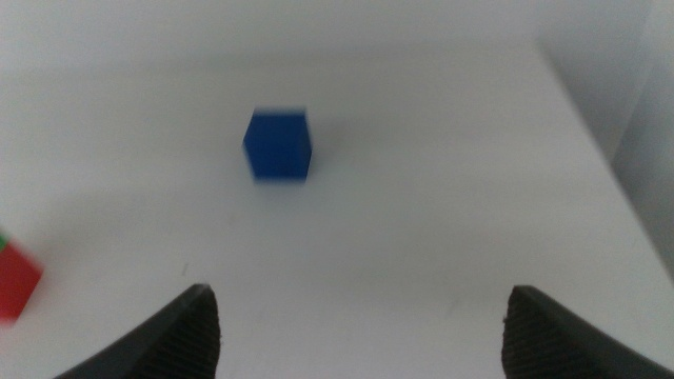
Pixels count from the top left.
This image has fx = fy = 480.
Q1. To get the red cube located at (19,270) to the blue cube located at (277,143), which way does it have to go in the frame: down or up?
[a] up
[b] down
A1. a

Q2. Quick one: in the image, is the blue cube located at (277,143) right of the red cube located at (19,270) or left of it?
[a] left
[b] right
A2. b

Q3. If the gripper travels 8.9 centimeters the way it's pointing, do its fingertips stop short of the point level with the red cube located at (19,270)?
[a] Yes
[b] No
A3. a

